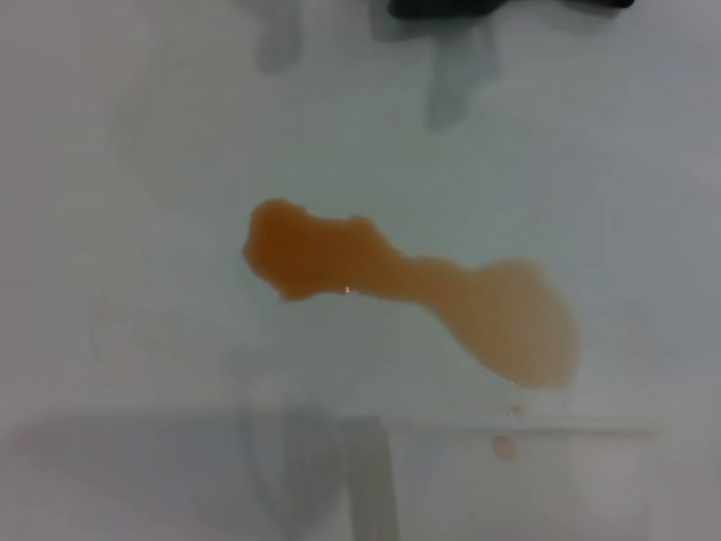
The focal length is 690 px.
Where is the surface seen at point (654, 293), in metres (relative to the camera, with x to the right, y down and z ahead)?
(0.105, 0.008, 0.253)

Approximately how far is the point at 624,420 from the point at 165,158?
7.26 inches

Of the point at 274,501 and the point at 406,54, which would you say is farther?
the point at 406,54

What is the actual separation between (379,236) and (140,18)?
12.7 cm

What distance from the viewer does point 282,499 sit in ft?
0.718

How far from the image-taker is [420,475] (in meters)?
0.225

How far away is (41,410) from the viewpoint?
22.1 cm

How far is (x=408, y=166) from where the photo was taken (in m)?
0.261

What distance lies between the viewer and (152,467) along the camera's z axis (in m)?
0.218

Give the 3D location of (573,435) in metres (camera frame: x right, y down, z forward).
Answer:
(0.071, 0.055, 0.234)

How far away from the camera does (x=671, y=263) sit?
0.258 meters

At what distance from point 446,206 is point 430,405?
7.4 cm

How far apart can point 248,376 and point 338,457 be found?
0.130ft

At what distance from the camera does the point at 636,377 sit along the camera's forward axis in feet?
0.795

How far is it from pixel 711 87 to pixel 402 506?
0.206m

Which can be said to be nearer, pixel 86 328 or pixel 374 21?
pixel 86 328

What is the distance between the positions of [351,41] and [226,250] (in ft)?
0.326

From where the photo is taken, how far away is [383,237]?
251 millimetres

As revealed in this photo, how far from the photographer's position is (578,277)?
9.94 inches

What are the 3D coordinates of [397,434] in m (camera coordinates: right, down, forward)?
(0.012, 0.054, 0.228)

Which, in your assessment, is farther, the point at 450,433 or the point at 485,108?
the point at 485,108
